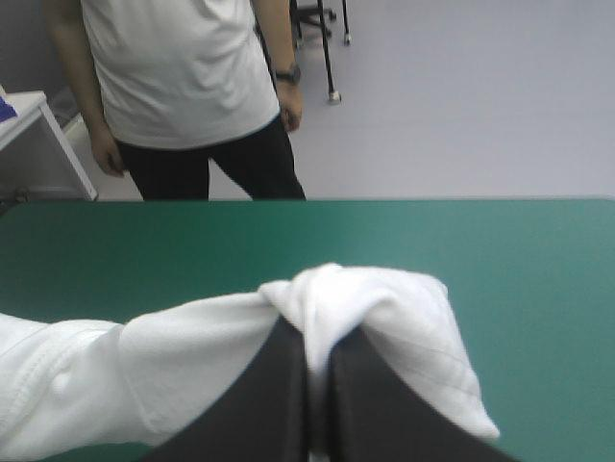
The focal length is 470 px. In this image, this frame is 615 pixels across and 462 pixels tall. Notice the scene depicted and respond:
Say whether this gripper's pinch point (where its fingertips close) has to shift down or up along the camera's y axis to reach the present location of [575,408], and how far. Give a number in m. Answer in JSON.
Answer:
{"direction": "down", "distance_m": 0.191}

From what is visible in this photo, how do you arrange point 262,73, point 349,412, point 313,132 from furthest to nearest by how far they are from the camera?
point 313,132 → point 262,73 → point 349,412

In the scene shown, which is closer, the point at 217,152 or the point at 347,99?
the point at 217,152

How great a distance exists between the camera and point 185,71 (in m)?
1.023

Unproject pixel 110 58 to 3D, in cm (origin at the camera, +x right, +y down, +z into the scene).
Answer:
(-41.8, -32.1, 102.3)

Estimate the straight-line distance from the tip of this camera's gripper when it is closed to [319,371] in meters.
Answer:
0.029

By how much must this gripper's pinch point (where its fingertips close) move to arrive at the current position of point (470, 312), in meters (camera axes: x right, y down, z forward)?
(0.222, 0.109, 0.529)

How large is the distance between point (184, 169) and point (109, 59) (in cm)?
31.9

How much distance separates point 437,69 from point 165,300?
258.5 cm

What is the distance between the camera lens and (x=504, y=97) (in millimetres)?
2545

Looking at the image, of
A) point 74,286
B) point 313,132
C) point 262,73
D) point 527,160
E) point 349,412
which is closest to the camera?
point 349,412

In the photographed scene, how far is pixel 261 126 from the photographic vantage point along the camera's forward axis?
1.181 m

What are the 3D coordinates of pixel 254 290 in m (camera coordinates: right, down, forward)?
(-0.081, 0.127, 0.737)

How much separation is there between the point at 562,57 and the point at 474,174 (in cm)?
126.4

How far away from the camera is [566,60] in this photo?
2764mm

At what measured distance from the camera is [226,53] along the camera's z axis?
1030mm

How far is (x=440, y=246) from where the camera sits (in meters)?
0.752

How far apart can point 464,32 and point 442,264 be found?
2.990 meters

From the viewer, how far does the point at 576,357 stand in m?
0.580

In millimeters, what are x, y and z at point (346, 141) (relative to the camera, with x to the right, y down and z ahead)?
(207, -351, 2462)

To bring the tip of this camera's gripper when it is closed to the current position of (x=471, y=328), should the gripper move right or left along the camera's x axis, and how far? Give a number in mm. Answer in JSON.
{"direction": "right", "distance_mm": 216}

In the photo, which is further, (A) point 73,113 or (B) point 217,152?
(A) point 73,113

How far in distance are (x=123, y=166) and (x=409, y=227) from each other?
81.4 centimetres

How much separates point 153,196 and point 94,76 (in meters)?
0.337

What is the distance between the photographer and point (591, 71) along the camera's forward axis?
2616mm

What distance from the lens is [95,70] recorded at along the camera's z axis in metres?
1.118

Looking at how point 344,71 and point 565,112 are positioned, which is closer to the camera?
point 565,112
